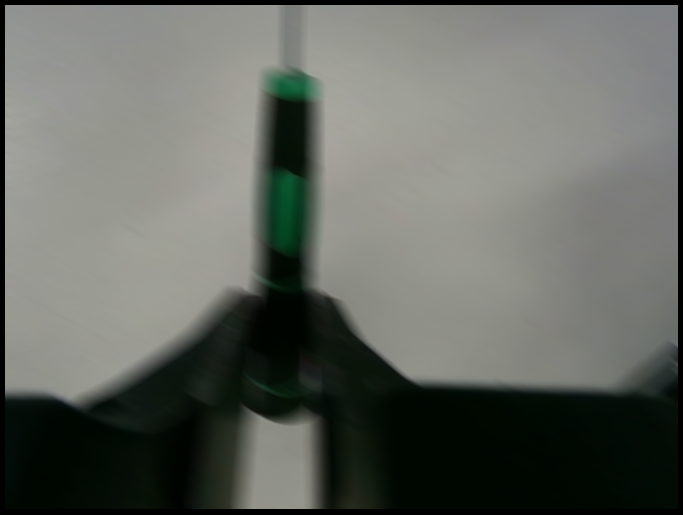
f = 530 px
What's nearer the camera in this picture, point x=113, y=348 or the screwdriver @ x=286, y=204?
The screwdriver @ x=286, y=204

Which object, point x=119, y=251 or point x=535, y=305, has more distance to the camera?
Point x=535, y=305

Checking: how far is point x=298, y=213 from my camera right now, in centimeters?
11.9 cm

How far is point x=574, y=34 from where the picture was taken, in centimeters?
39.4 cm

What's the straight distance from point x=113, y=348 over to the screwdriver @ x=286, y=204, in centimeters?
18.7 cm

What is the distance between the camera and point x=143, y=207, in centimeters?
26.4 cm

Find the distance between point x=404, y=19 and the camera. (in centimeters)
32.9 cm

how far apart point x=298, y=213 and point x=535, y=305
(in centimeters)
31.0 cm

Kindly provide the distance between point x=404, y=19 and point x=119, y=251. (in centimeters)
22.1 cm

